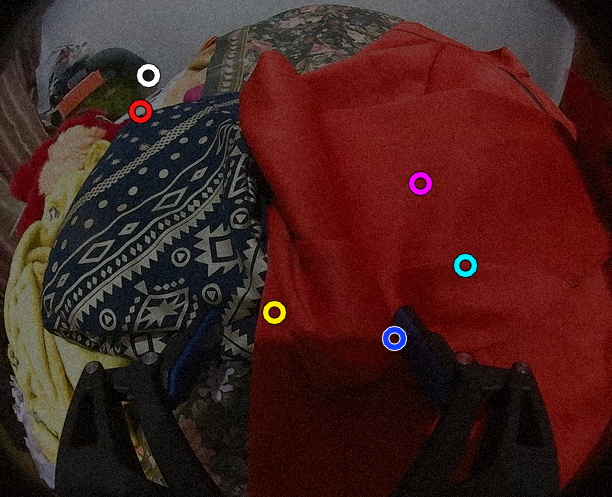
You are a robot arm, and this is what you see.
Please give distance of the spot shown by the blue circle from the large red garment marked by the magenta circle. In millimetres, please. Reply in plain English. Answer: In the real scene, the spot shown by the blue circle and the large red garment marked by the magenta circle are separated by 85 millimetres, point to point.
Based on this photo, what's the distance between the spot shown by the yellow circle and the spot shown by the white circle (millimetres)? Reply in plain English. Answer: The Euclidean distance from the spot shown by the yellow circle to the spot shown by the white circle measures 1666 millimetres.
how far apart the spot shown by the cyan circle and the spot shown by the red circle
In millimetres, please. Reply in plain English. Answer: Straight-line distance, the spot shown by the cyan circle to the spot shown by the red circle: 705 millimetres.
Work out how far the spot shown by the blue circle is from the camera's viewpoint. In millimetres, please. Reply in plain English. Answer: The scene depth at the spot shown by the blue circle is 95 millimetres.
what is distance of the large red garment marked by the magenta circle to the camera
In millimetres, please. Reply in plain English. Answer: The large red garment marked by the magenta circle appears at a camera distance of 119 millimetres.
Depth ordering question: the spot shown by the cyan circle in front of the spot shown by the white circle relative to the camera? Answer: yes
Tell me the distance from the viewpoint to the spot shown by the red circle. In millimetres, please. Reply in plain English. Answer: From where the picture was taken, the spot shown by the red circle is about 422 millimetres away.
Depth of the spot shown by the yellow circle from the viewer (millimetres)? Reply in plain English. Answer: The distance between the camera and the spot shown by the yellow circle comes out to 90 millimetres.
